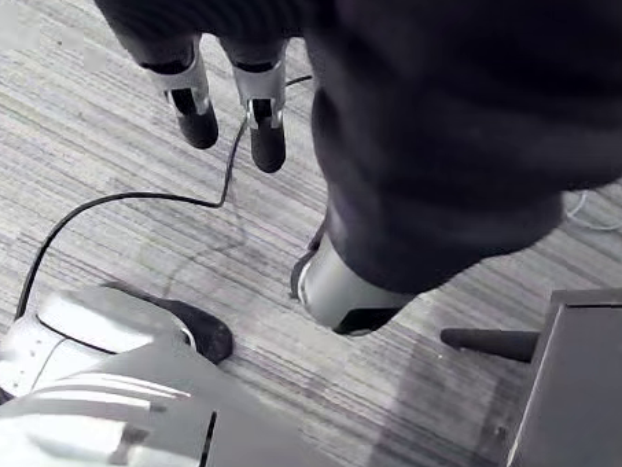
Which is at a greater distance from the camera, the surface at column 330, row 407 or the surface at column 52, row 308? the surface at column 330, row 407
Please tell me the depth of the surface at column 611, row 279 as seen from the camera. 72.6 cm
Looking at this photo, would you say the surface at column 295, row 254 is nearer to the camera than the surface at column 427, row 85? nope
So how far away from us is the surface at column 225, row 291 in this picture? 60.1 cm
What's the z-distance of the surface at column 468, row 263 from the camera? 8.7 cm
